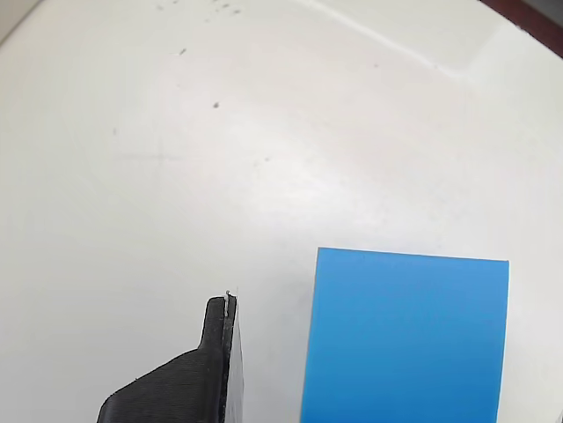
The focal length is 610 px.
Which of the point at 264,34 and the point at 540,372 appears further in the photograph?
the point at 264,34

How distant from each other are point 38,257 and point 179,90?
0.088m

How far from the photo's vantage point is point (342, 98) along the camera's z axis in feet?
0.755

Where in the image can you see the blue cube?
(404,339)

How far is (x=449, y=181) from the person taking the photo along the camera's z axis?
0.218 m

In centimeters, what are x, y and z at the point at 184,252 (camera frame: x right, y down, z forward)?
(-4.1, 1.4, 21.6)

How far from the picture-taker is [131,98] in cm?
23.6

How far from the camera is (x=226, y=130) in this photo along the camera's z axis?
22.9cm

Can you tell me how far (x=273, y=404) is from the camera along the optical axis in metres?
0.199

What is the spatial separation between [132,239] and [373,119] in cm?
10.1

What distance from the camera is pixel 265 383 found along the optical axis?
201mm

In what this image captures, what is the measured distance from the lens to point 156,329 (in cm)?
20.9

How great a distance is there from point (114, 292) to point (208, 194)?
0.051 m

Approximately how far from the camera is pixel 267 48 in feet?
0.782

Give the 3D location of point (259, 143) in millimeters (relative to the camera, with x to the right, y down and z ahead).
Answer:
(-14, -26, 227)
